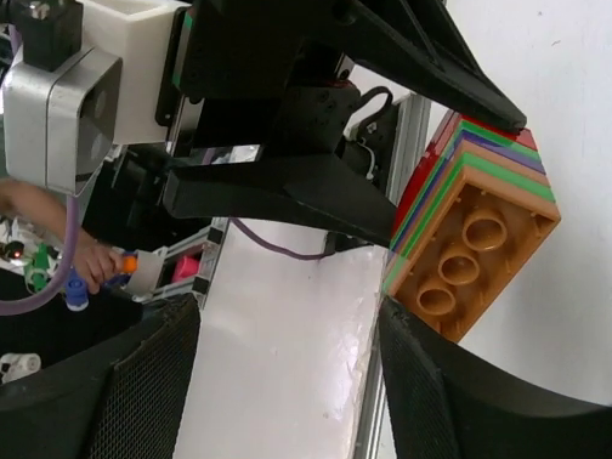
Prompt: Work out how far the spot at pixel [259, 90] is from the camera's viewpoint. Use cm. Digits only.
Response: 20.4

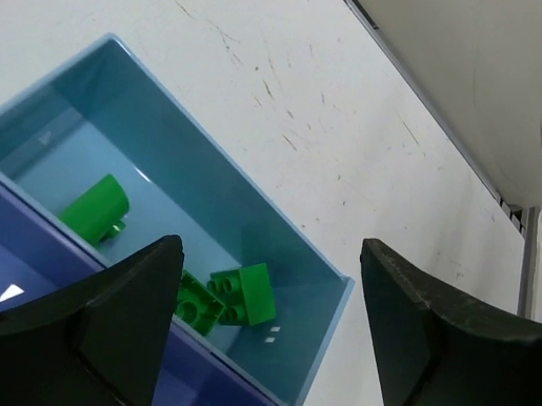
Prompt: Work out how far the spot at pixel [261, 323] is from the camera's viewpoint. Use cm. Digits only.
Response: 24.6

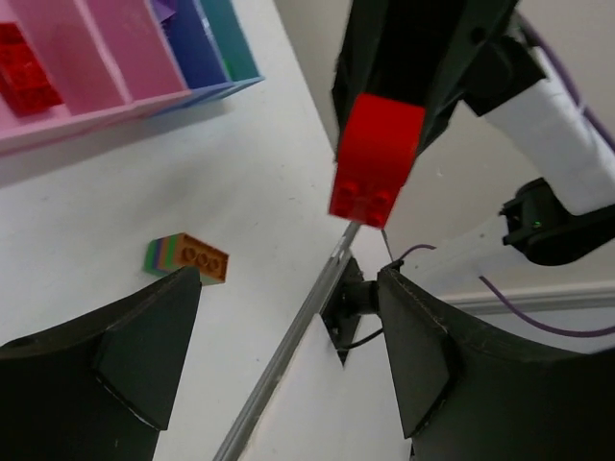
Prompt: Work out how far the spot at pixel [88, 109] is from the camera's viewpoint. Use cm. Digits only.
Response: 31.7

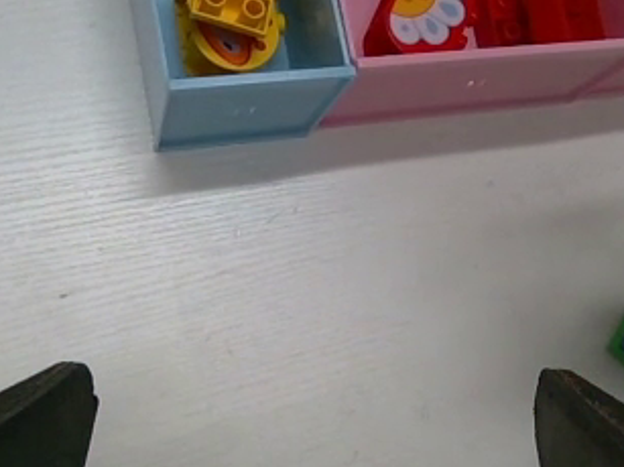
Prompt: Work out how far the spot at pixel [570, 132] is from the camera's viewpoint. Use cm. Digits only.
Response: 43.0

